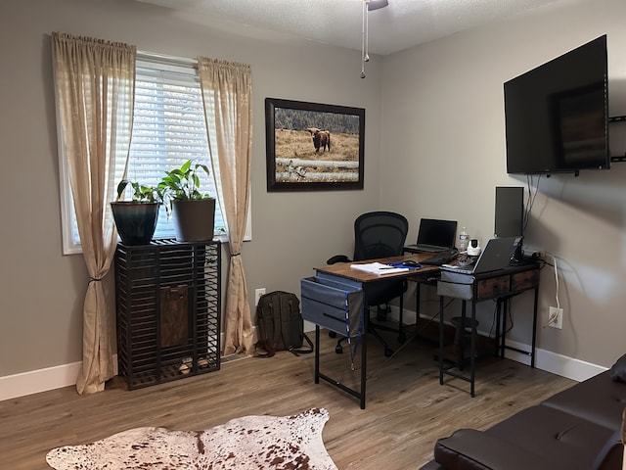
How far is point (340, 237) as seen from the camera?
4320 mm

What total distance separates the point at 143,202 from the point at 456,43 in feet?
8.98

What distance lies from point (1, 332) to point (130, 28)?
210 cm

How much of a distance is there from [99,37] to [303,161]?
1751mm

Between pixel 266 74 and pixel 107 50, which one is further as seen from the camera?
pixel 266 74

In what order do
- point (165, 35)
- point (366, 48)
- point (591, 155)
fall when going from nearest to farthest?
1. point (591, 155)
2. point (165, 35)
3. point (366, 48)

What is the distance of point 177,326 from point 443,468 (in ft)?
7.13

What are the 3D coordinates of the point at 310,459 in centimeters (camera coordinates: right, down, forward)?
(-1, 108, 222)

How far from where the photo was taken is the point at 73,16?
289 cm

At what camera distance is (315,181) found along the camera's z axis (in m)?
4.07

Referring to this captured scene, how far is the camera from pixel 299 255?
160 inches

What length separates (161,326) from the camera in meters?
3.11

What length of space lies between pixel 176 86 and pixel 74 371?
82.0 inches

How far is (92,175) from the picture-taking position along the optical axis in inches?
116

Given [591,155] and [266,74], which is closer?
[591,155]

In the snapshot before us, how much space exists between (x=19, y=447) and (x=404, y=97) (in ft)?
12.5

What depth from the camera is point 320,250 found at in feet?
13.7

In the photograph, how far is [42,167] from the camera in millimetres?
2873

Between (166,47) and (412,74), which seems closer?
(166,47)

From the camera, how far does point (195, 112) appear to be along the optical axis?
3.46m

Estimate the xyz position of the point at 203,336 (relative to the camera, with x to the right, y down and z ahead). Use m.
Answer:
(-0.79, 0.73, 3.35)

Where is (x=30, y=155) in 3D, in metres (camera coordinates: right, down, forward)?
(-1.72, -0.49, 2.83)

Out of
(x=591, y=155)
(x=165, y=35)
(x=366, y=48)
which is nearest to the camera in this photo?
(x=591, y=155)
